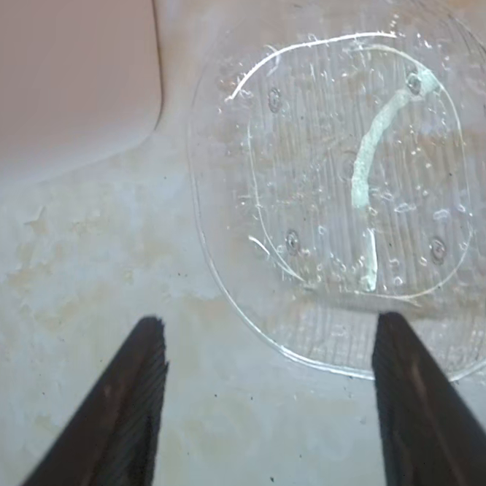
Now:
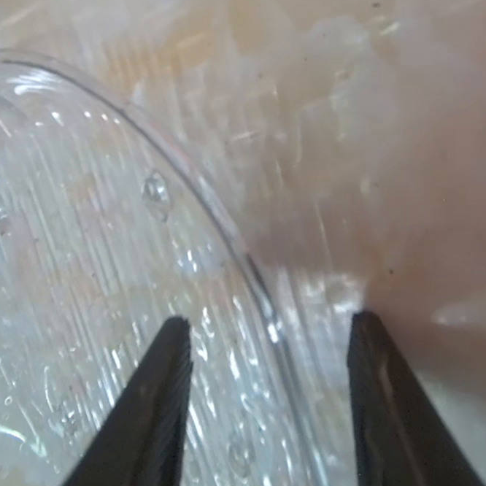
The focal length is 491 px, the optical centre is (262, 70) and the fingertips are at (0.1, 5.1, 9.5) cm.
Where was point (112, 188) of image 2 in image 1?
[381, 79]
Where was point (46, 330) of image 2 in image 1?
[292, 180]
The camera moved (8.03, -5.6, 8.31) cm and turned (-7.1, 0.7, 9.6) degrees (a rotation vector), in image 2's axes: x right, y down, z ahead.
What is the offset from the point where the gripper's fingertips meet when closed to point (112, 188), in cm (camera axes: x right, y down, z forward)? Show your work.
In image 1: (381, 79)
Lens distortion: small
Without the rotation = (381, 79) rotated by (7.1, -0.7, -9.6) degrees = (370, -1)
Disparity in x = 370 − 112 = 258 px
Pixels from centre = 370 − 262 = 108 px
Depth = (focal length × move right − pixels from centre × move ahead) / disparity = (491 × 8.03 − 108 × 8.31) / 258 = (3942.73 − 897.48) / 258 = 3045.25 / 258 = 11.8 cm
Right of the camera ≈ -3.6 cm
Down from the camera ≈ 2.6 cm
From the fingertips = (right, down, depth) − fingertips = (-3.6, 2.6, 11.8) − (0.1, 5.1, 9.5) = (-3.7, -2.5, 2.3) cm
Would the fingertips close on that exact spot? no
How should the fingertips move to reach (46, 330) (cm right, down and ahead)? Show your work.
In image 1: (292, 180)
Lens distortion: small
Without the rotation = (292, 180) rotated by (7.1, -0.7, -9.6) degrees = (298, 112)
Disparity in x = 298 − 46 = 252 px
Pixels from centre = 298 − 262 = 36 px
Depth = (focal length × move right − pixels from centre × move ahead) / disparity = (491 × 8.03 − 36 × 8.31) / 252 = (3942.73 − 299.16) / 252 = 3643.57 / 252 = 14.5 cm
Right of the camera ≈ -6.4 cm
Down from the camera ≈ 7.1 cm
From the fingertips = (right, down, depth) − fingertips = (-6.4, 7.1, 14.5) − (0.1, 5.1, 9.5) = (-6.5, 2.0, 5.0) cm
Would the fingertips close on that exact spot? no
